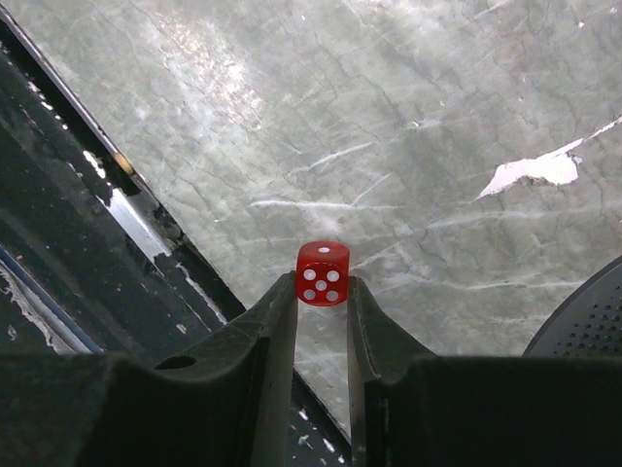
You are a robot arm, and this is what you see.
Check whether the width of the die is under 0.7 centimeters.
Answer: no
